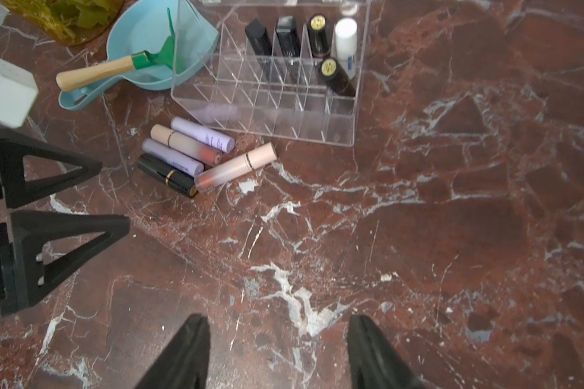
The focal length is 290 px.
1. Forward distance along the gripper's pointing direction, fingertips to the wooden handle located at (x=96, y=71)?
roughly 11.7 in
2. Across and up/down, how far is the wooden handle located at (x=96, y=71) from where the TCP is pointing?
8.7 in left / 0.7 in up
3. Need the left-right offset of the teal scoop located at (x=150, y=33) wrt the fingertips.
7.1 in left
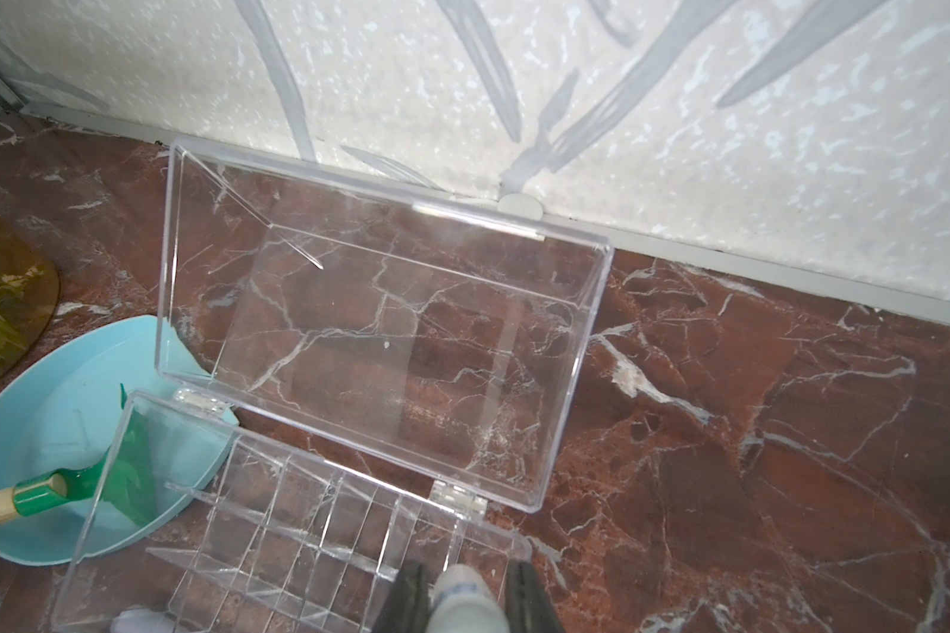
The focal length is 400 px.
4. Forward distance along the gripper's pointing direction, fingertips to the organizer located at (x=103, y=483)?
roughly 4.5 in
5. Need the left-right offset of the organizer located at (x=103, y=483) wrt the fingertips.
8.4 in left
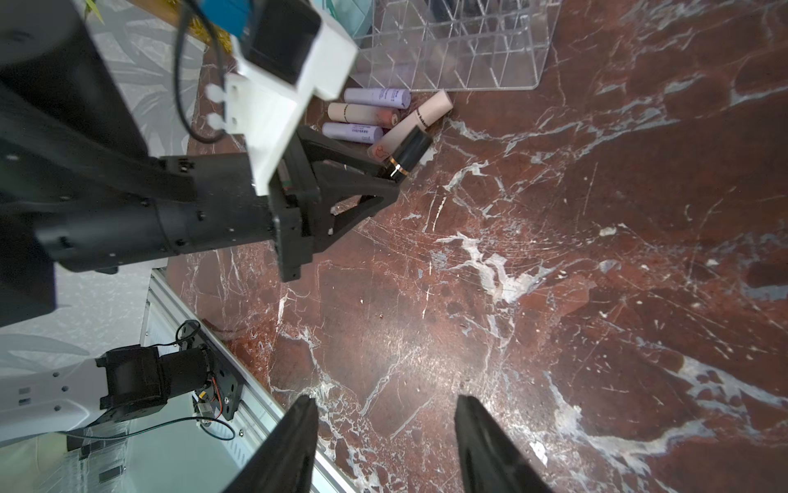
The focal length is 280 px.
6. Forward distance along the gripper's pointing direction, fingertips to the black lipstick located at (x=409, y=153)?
roughly 6.9 in
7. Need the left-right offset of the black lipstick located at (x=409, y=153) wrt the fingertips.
0.7 in right
